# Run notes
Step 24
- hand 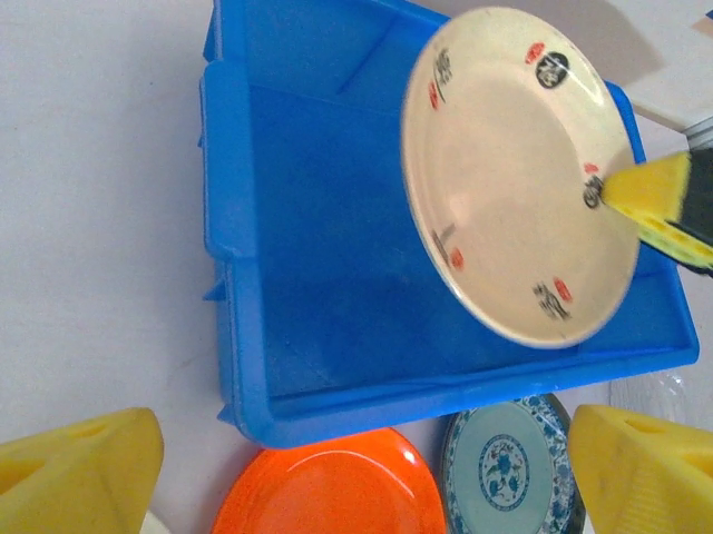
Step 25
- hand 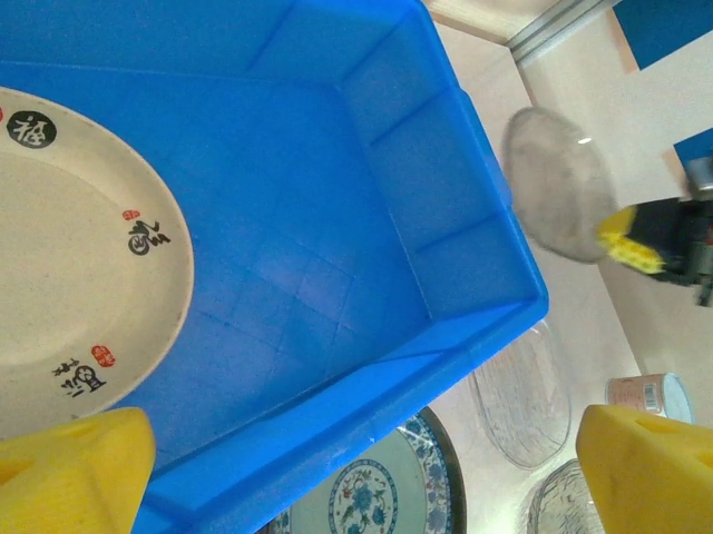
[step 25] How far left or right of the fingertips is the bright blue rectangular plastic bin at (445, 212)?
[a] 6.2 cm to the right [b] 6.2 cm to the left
[a]
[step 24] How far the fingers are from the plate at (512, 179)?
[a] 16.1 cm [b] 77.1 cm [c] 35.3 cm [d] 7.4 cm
[a]
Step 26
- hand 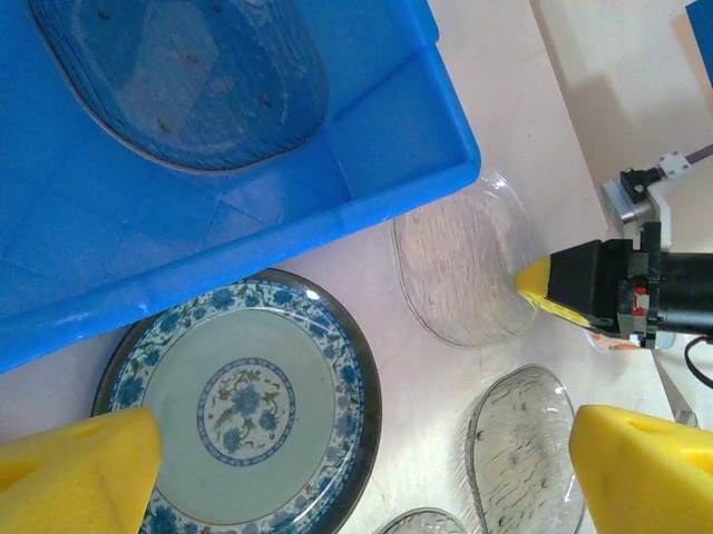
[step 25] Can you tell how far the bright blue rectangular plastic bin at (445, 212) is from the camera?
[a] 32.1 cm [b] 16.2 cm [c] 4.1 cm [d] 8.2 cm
[a]
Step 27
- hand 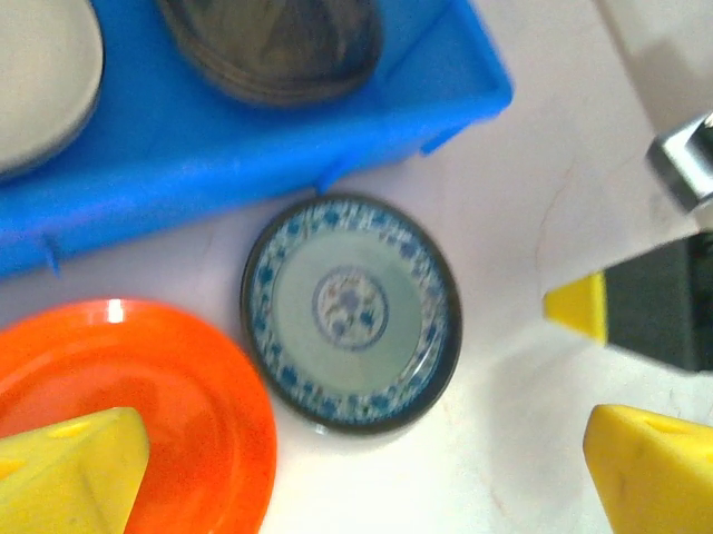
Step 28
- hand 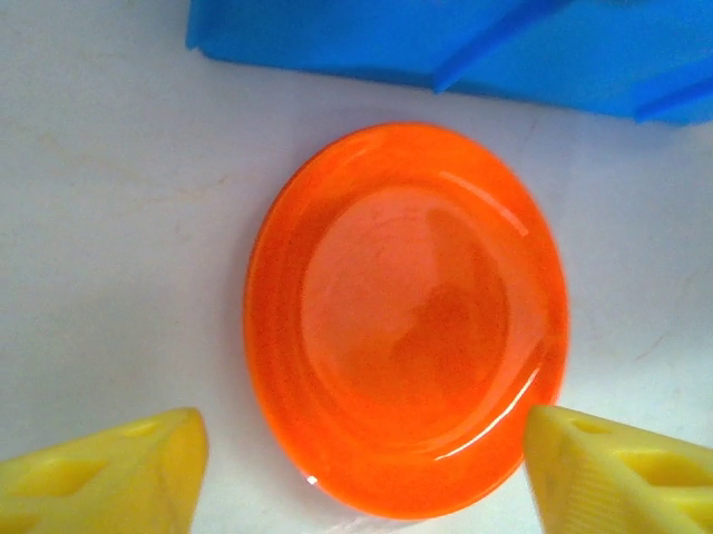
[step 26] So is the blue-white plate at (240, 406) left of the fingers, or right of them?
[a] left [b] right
[a]
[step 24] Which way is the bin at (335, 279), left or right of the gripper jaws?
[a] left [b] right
[a]
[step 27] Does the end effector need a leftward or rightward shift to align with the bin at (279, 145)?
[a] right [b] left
[b]
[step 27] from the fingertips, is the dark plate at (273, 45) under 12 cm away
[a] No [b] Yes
[a]
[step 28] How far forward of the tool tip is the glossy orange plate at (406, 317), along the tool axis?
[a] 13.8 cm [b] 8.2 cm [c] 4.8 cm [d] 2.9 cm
[b]
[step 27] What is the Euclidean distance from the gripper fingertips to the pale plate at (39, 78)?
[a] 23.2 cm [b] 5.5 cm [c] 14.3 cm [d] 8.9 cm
[a]
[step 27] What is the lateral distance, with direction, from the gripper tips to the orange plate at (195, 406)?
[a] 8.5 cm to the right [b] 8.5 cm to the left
[b]
